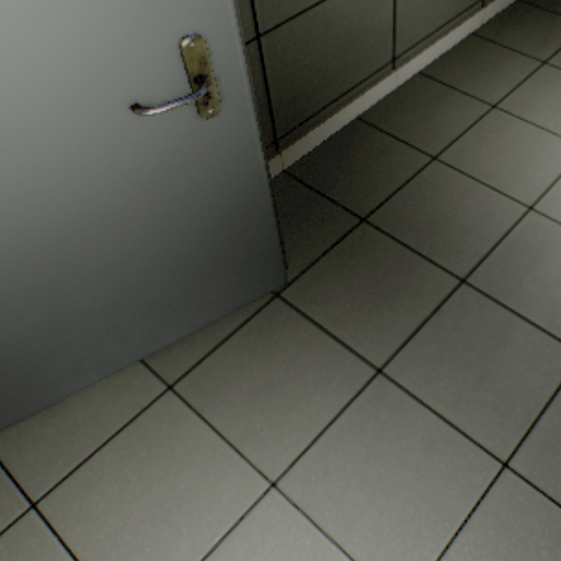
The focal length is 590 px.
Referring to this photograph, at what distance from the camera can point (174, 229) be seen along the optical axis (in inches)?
70.5

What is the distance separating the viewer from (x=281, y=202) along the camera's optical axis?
8.39ft

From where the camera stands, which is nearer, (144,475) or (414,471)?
(414,471)

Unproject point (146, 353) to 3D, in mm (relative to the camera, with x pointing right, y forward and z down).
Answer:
(-437, 2124, 243)

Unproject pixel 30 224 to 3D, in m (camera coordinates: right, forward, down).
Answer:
(-0.60, 1.56, -0.14)

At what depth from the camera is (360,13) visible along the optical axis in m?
2.50

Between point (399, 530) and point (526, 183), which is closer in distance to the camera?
point (399, 530)

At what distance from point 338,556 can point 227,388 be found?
647 millimetres

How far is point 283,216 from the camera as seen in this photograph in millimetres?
2503

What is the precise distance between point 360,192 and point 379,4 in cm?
86

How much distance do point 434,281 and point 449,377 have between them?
407 millimetres

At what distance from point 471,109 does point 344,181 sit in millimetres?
802

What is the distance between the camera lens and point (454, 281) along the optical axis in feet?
7.16

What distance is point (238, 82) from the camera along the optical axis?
5.05ft

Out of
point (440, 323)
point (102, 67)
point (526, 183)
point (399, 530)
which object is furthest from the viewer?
point (526, 183)

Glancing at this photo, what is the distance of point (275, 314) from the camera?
221 cm

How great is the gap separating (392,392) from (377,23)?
5.52 ft

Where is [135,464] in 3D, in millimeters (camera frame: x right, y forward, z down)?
(-428, 1942, 562)

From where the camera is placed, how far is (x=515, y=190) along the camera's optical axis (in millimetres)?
2423

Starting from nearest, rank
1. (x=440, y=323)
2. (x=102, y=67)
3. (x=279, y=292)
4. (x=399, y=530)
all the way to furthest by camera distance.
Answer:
(x=102, y=67)
(x=399, y=530)
(x=440, y=323)
(x=279, y=292)

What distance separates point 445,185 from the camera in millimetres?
2495

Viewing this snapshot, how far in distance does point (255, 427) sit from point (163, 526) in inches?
14.9

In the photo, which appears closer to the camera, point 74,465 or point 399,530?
point 399,530
